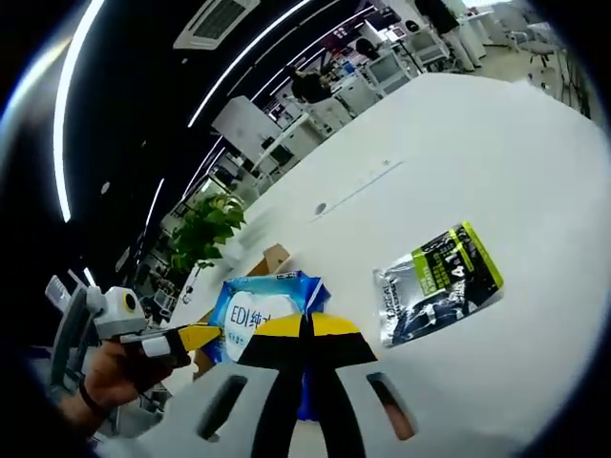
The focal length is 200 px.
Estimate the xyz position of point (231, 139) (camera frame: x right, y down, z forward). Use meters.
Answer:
(-2.190, -2.504, 5.213)

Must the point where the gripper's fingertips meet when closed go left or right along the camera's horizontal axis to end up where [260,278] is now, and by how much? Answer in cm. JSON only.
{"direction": "left", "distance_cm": 5.2}

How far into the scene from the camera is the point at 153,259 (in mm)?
4857

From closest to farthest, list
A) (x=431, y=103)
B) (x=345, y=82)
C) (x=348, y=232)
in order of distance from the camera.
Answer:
1. (x=348, y=232)
2. (x=431, y=103)
3. (x=345, y=82)

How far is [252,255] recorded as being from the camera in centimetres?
71.9

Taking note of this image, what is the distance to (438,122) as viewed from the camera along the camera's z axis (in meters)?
0.379

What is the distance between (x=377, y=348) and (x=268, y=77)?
661.2cm

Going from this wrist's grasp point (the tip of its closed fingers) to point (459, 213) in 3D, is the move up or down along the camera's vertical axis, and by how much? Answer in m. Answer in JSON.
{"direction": "up", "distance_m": 0.073}

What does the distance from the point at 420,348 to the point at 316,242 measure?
329 mm

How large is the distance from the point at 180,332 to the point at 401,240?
0.323m

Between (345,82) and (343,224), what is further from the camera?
(345,82)

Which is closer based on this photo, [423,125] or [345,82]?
[423,125]

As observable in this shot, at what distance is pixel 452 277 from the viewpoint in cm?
18.9

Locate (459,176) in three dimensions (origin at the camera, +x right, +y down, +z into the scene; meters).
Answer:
(0.258, -0.082, 0.260)

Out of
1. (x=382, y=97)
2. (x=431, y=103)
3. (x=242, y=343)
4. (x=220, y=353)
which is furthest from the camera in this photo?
(x=382, y=97)

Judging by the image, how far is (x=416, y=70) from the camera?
1.991 m

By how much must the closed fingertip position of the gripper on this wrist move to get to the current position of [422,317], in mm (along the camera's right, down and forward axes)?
(125, 53, 63)

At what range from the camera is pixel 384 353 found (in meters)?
0.196

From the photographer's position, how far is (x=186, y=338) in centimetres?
16.2

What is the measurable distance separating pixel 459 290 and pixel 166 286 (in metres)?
6.158

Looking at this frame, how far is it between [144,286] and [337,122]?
20.967 ft

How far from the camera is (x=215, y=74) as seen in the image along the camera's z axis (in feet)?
10.012

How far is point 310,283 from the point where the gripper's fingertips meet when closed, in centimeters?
1.9

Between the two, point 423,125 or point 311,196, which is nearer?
point 423,125

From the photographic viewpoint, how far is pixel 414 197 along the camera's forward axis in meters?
0.321

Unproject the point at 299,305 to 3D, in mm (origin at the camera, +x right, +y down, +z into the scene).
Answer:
(-5, 55, 131)

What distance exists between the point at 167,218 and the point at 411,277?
676.1 cm
